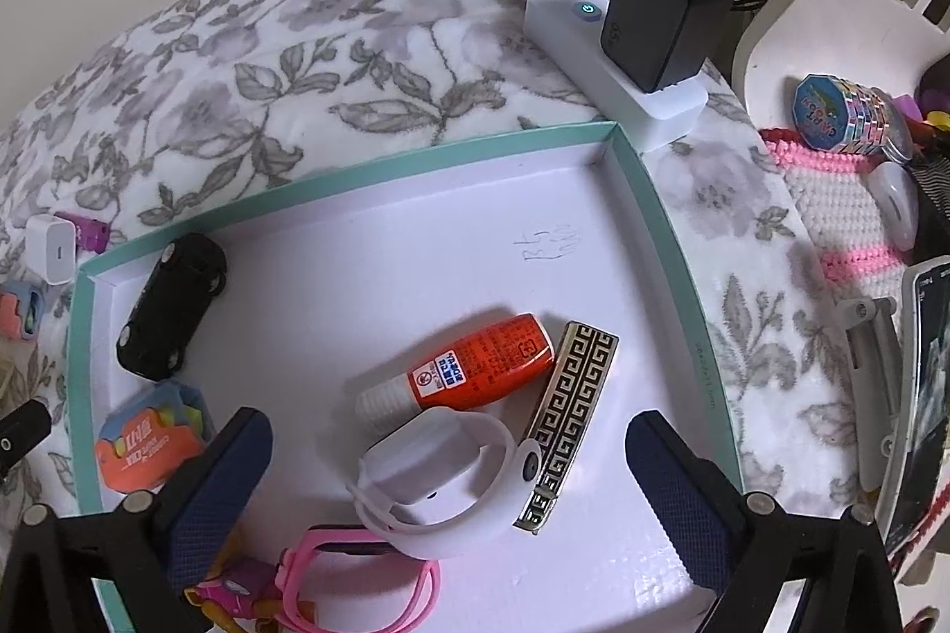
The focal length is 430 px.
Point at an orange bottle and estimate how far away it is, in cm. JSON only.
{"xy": [472, 370], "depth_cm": 14.8}
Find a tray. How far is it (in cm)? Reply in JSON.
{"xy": [680, 249], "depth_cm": 14.8}
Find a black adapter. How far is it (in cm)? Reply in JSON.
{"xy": [660, 7], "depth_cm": 13.1}
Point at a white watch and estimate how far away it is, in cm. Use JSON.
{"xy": [445, 481], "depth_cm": 14.2}
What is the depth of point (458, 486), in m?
0.15
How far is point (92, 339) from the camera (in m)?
0.17
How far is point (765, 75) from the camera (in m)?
0.20
